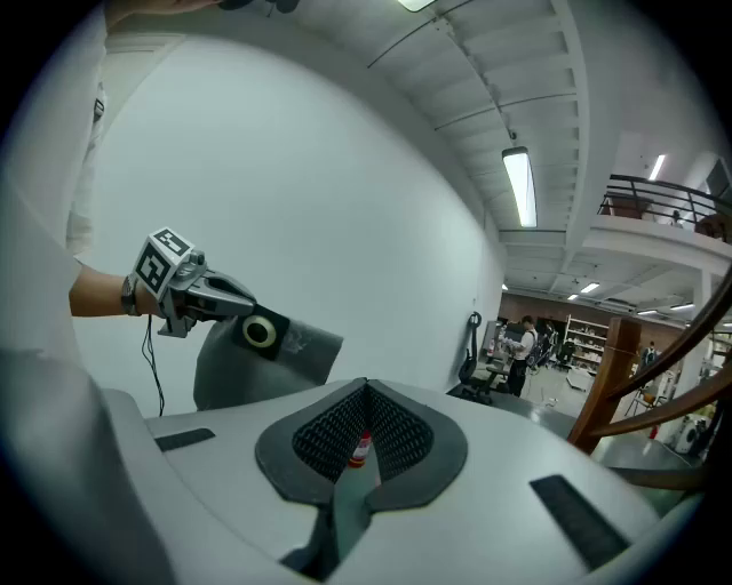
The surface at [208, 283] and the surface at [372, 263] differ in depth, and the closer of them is the surface at [208, 283].
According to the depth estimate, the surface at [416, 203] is 102.3 centimeters from the camera.
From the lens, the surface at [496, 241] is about 240.1 centimeters away.
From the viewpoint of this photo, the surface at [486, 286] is 224.2 centimeters away.
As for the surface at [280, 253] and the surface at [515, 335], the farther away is the surface at [515, 335].
